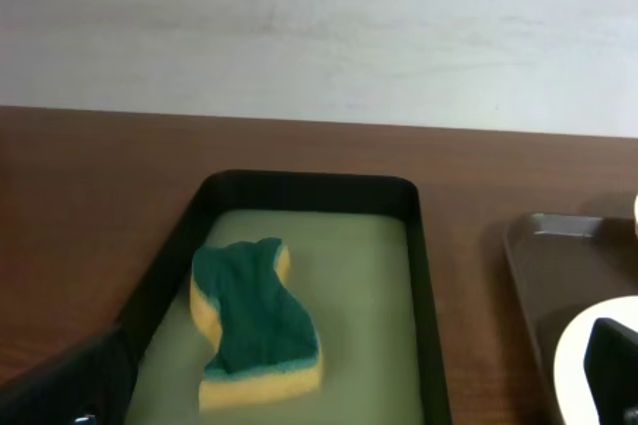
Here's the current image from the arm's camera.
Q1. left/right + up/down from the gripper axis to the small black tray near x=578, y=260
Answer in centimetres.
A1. Right: 18.2 centimetres; down: 15.6 centimetres.

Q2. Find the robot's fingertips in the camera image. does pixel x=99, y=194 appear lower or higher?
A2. Higher.

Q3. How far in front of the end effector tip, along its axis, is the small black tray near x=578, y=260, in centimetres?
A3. 24.9 centimetres.

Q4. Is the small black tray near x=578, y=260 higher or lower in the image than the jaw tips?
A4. Higher.

